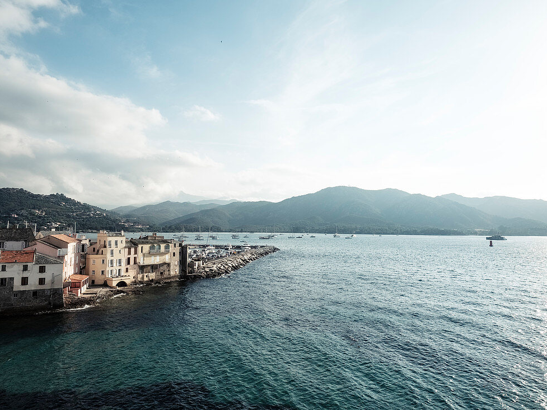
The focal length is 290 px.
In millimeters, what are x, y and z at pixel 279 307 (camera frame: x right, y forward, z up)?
(880, 51101, -18400)

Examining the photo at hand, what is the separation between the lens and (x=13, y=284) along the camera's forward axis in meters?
42.4

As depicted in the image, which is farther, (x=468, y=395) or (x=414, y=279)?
(x=414, y=279)

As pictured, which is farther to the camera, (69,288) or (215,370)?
(69,288)

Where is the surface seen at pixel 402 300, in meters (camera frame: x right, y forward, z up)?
(24.93, 57.09, -18.77)

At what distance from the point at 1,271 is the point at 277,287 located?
5089cm

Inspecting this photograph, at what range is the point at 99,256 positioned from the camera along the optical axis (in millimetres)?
59261

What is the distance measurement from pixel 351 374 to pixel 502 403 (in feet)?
38.8

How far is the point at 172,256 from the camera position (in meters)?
74.1

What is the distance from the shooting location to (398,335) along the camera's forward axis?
38.6m

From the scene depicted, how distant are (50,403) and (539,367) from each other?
45745mm

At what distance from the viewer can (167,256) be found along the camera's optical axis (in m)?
72.5

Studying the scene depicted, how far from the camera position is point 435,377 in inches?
1110

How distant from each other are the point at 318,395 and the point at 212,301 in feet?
112

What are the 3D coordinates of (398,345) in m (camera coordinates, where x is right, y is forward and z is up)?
(15.03, 35.31, -17.02)

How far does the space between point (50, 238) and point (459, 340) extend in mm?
69443

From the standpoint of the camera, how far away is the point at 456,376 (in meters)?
28.5

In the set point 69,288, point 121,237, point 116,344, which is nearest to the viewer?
point 116,344

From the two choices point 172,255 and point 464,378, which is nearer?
point 464,378

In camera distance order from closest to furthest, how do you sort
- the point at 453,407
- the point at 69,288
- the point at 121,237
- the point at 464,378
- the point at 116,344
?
1. the point at 453,407
2. the point at 464,378
3. the point at 116,344
4. the point at 69,288
5. the point at 121,237

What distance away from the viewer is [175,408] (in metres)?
22.6

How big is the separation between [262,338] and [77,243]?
4680 cm

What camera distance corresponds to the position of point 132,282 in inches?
2526
